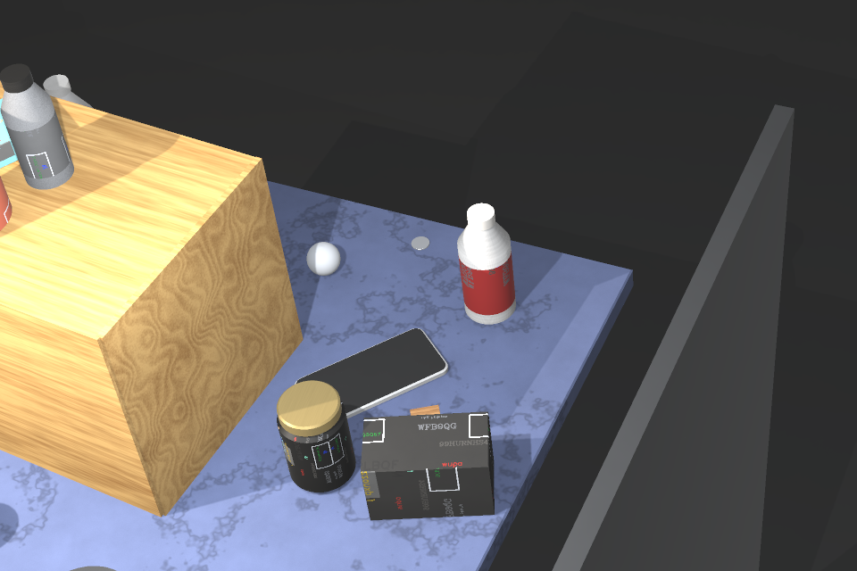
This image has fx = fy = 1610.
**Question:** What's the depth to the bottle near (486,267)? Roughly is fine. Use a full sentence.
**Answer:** Relative to the camera, the bottle near (486,267) sits at a depth of 6 ft.

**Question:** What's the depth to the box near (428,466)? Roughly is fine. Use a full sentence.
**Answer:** Relative to the camera, the box near (428,466) sits at a depth of 5 ft.

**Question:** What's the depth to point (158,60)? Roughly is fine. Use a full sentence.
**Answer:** Relative to the camera, point (158,60) sits at a depth of 11 ft.

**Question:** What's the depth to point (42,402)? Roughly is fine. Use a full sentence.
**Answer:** Relative to the camera, point (42,402) sits at a depth of 5 ft.

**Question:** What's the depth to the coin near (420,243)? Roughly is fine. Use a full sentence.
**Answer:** Relative to the camera, the coin near (420,243) sits at a depth of 6 ft.

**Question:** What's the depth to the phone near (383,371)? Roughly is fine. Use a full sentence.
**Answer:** Relative to the camera, the phone near (383,371) sits at a depth of 6 ft.

